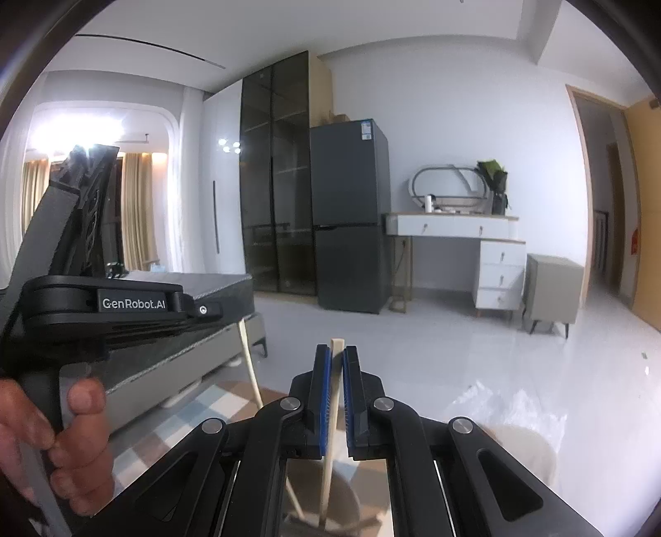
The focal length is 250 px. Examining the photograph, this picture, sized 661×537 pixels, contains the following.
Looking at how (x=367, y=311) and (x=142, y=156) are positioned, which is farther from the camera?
(x=142, y=156)

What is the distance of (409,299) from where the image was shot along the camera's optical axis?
6.677 feet

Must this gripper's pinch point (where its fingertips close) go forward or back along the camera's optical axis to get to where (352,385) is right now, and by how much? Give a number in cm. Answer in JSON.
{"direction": "back", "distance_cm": 4.1}

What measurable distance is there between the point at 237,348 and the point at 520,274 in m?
1.729

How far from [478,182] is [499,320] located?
106.6 cm

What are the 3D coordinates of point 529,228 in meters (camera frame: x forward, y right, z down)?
(1.556, 1.517, -0.461)

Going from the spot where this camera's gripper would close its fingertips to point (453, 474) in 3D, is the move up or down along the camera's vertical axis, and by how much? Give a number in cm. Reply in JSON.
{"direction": "down", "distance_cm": 1.7}

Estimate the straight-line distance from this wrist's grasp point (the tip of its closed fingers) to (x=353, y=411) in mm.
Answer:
52

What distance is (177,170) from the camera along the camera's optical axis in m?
2.149

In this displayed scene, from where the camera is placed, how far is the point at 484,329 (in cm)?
143.6

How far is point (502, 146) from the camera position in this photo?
58.23 inches

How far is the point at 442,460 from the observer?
61 mm

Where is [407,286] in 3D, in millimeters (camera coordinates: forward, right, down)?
(2034, 579, -1)

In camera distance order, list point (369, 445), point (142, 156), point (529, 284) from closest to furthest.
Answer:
1. point (369, 445)
2. point (529, 284)
3. point (142, 156)

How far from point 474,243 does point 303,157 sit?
1.456 m

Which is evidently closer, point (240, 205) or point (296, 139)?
point (296, 139)

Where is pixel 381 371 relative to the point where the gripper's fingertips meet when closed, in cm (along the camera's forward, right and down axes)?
(99.7, 20.6, 35.3)

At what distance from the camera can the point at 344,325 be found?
65.21 inches

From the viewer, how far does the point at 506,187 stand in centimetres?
156.2

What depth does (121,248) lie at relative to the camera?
305.4 cm

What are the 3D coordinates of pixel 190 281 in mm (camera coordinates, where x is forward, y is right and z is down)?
(1142, -738, -28)

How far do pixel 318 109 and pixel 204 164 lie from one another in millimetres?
1383

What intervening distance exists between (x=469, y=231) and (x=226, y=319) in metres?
1.617

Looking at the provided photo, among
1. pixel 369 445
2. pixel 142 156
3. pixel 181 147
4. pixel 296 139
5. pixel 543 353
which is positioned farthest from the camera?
pixel 142 156

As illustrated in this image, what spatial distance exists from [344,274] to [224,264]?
1.361m

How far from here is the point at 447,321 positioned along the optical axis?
1598 mm
